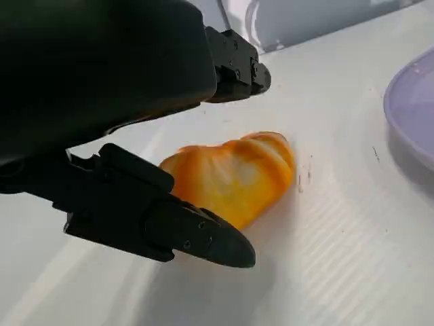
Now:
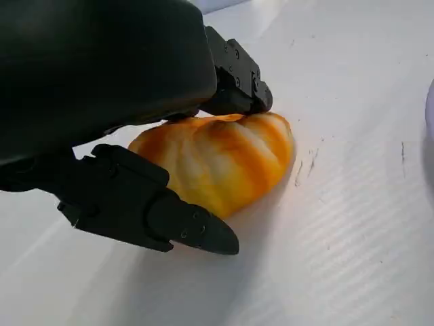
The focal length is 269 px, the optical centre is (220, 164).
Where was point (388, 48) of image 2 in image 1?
[338, 93]
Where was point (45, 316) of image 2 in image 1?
out of view
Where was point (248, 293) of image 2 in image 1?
[284, 286]
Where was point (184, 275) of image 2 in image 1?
[218, 288]
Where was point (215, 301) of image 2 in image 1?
[256, 301]
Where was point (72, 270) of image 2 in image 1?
[92, 317]
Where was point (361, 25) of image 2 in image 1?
[312, 80]
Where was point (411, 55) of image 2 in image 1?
[356, 95]
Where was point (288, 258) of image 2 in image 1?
[310, 250]
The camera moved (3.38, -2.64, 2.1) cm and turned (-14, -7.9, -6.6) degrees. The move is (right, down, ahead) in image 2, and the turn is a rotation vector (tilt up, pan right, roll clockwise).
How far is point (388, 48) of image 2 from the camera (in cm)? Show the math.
Same point in image 1: (338, 93)
Lens distortion: small
Without the rotation = (338, 93) rotated by (14, 7.9, 6.6) degrees = (414, 27)
Shift in x = 414 - 388 = 26 px
Pixels from centre = 414 - 220 = 194 px
Depth = (focal length · move right - pixels from centre · move ahead) / shift = (269 · 3.38 - 194 · 2.1) / 26 = (909.22 - 407.4) / 26 = 501.82 / 26 = 19.3 cm
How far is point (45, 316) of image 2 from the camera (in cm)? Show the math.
Same point in image 1: out of view, so can't triangulate
Estimated depth ≈ 16.0 cm
